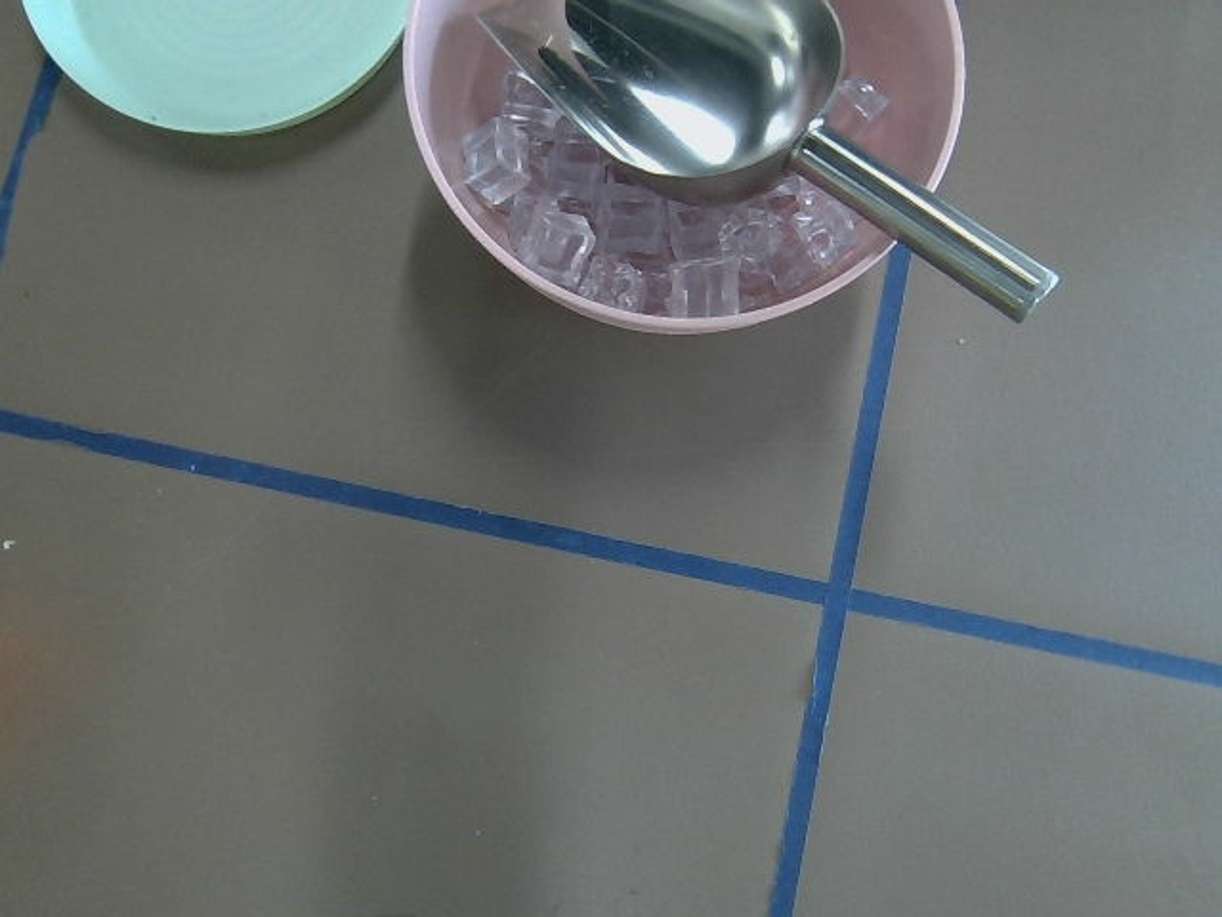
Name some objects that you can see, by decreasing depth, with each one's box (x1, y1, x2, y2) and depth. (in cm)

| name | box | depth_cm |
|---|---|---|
| light green plate | [23, 0, 411, 134] | 40.2 |
| clear plastic cube | [829, 76, 890, 126] | 36.2 |
| clear plastic cube | [544, 118, 607, 214] | 35.5 |
| clear plastic cube | [594, 181, 668, 254] | 35.4 |
| clear plastic cube | [500, 71, 561, 139] | 35.4 |
| clear plastic cube | [748, 174, 813, 218] | 35.3 |
| clear plastic cube | [792, 191, 857, 269] | 35.0 |
| clear plastic cube | [579, 254, 645, 313] | 35.0 |
| clear plastic cube | [720, 206, 779, 269] | 35.0 |
| clear plastic cube | [668, 201, 735, 262] | 34.9 |
| clear plastic cube | [517, 199, 596, 288] | 34.9 |
| pink bowl | [403, 0, 964, 334] | 34.6 |
| clear plastic cube | [666, 254, 741, 317] | 34.6 |
| clear plastic cube | [460, 117, 531, 206] | 34.5 |
| metal scoop | [479, 0, 1058, 321] | 32.2 |

